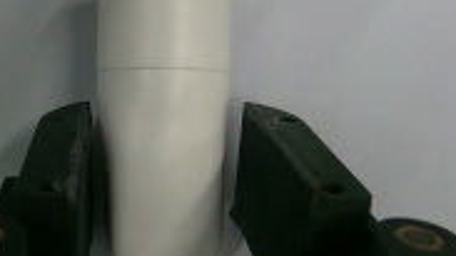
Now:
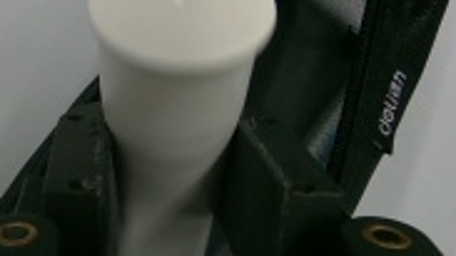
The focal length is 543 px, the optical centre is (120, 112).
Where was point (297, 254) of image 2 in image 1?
on the gripper
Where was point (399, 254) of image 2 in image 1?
on the gripper
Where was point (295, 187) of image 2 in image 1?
on the gripper
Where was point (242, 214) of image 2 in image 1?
on the gripper
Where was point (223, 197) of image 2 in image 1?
on the gripper
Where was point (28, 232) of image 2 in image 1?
on the gripper
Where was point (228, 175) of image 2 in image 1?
on the gripper
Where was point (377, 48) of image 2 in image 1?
out of view
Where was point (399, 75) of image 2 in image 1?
out of view
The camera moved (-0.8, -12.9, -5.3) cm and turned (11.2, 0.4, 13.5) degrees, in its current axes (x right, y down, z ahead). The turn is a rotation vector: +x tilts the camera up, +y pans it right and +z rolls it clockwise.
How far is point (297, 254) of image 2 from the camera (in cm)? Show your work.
Match in image 1: it moves with the camera, so can't triangulate
Depth ≈ 7.5 cm
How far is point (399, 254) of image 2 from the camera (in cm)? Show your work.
Match in image 1: it moves with the camera, so can't triangulate
Depth ≈ 6.7 cm
